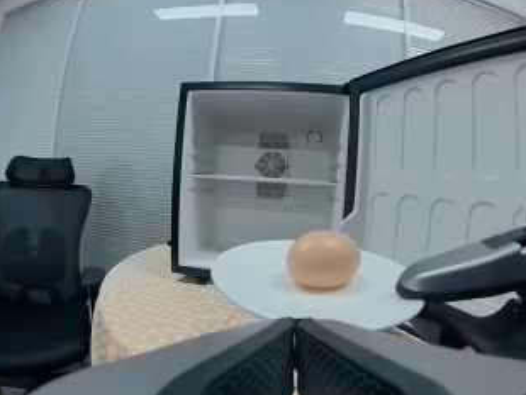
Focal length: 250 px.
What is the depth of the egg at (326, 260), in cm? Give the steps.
True span ≈ 4.9 cm
Opposite edges: (287, 260), (360, 260)
Span in the image = 360 − 287 = 73 px
Distance from the camera = focal length × true span ÷ span in the image = 250 × 4.9 ÷ 73 = 16.8 cm
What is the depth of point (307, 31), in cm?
129.4
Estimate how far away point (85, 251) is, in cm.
135.8
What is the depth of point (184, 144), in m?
0.564
